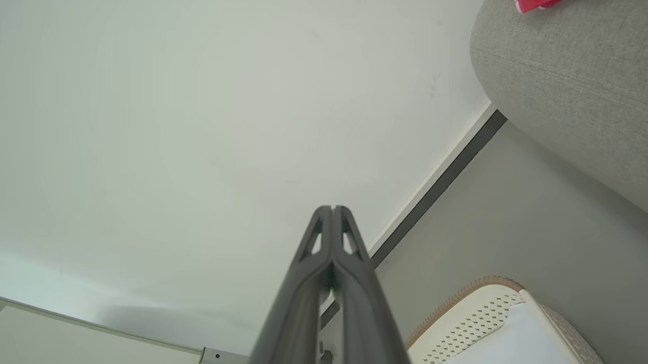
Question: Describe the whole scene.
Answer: A grey gripper with its fingers together points into a tilted view of a room with a large plain white wall. A cream basket with a tan rim and something pale inside is near the bottom, and a rounded grey fabric-covered piece is at the upper right with a bit of red on it. A dark strip runs along the bottom of the wall, next to a plain grey surface.

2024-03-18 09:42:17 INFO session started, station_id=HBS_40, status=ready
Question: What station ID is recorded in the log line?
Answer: HBS_40

Question: Give me the direct distance from the point at (308,200) to the spot at (608,87). In centimetres, please.
Answer: 65.9 cm.

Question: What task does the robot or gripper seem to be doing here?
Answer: Unclear; the gripper is empty and closed

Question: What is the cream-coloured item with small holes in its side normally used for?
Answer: Holding or storing things

Question: How far does the camera sit from the point at (308,13)? In centimetres, please.
Answer: 57.8 cm.

